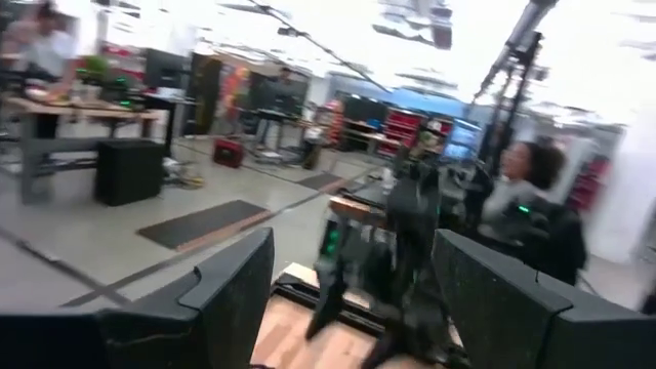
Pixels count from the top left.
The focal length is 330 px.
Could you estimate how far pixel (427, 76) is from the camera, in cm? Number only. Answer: 508
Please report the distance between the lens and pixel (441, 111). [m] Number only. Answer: 5.11
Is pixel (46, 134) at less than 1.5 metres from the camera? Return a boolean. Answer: false
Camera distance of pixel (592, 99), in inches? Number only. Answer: 166
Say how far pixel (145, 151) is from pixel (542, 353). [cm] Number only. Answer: 377
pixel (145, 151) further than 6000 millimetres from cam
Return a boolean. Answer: false
